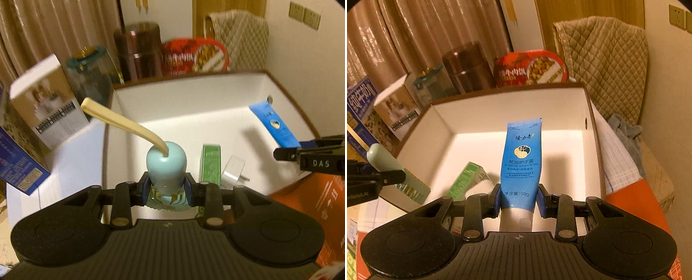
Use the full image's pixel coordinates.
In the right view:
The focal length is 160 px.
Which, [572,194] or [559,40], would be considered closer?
[572,194]

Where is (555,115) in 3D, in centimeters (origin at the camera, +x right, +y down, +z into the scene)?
(7.2, -6.6, 30.7)

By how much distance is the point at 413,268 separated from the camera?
32 mm

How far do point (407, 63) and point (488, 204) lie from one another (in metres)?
1.392

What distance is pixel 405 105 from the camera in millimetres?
378

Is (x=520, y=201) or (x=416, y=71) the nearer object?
(x=520, y=201)

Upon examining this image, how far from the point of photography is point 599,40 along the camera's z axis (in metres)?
0.389

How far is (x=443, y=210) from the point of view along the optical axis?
72 mm

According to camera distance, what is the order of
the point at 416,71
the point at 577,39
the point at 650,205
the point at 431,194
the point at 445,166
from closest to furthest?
the point at 650,205 → the point at 431,194 → the point at 445,166 → the point at 577,39 → the point at 416,71

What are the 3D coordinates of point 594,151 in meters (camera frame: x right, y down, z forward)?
(0.092, 0.003, 0.182)

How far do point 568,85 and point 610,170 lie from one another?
0.168m

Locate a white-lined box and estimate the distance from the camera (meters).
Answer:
(592, 120), 0.196 meters

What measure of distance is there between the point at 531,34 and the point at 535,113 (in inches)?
17.49

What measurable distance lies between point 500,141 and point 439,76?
261mm

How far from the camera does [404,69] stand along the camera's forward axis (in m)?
0.982

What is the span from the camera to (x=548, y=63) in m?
0.371

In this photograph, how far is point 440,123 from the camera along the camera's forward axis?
374mm

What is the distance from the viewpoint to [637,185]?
227 mm

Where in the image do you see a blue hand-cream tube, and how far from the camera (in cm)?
(522, 159), 14.9 cm
